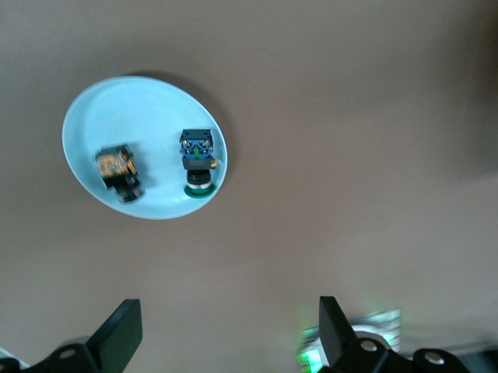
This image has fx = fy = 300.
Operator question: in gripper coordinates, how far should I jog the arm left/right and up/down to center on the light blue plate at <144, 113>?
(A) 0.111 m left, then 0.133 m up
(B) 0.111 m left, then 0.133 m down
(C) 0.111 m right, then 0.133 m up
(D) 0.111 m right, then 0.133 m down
A
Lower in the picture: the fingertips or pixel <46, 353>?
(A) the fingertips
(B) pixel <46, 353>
B
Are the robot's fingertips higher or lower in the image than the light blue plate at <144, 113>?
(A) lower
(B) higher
A
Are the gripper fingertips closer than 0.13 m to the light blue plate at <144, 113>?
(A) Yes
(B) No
B
